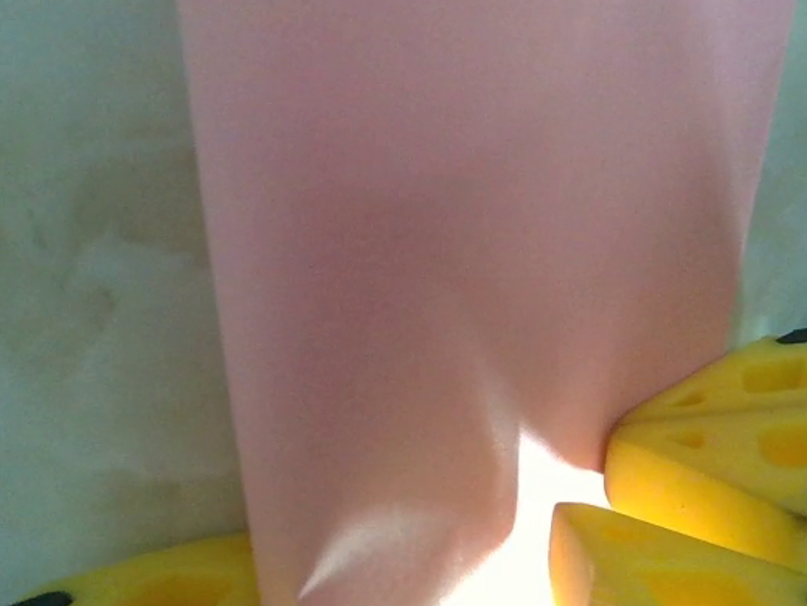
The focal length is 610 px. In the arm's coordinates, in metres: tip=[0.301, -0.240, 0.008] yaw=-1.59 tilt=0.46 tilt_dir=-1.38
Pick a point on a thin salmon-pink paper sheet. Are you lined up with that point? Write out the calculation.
Thin salmon-pink paper sheet: at (481, 143)
Spot straight below the gripper: (434, 531)
Gap right in the picture ~ 0.005 m
Gap up in the picture ~ 0.057 m
Picture right, in the arm's axes = (cos(yaw), sin(yaw)) = (cos(-1.59), sin(-1.59)) = (-0.019, -1.000)
Picture up, in the arm's axes = (-sin(yaw), cos(yaw)) = (1.000, -0.019)
Move = gap right * picture right + gap up * picture up = 0.005 * (-0.019, -1.000) + 0.057 * (1.000, -0.019) = (0.057, -0.006) m
Goal = tip + move = (0.301, -0.240) + (0.057, -0.006) = (0.358, -0.246) m
Length of the move = sqrt(0.057**2 + (-0.006)**2) = 0.057 m
Lined up (within 0.02 m)? 0.057 >= 0.02, so no
